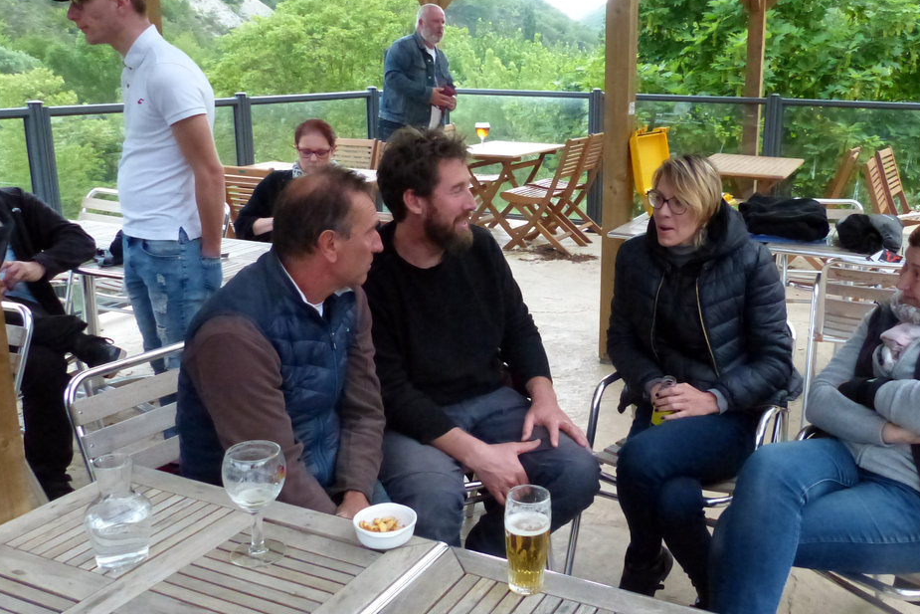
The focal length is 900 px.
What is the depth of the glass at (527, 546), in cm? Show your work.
Endpoints: (527, 484), (527, 595)
True span ≈ 16.4 cm
Apparent span = 595 - 484 = 111 px
Distance from the camera = focal length × true span / apparent span = 900 × 16.4 / 111 = 133.0 cm
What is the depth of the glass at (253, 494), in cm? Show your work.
Endpoints: (253, 440), (253, 567)
True span ≈ 19.8 cm
Apparent span = 567 - 440 = 127 px
Distance from the camera = focal length × true span / apparent span = 900 × 19.8 / 127 = 140.3 cm
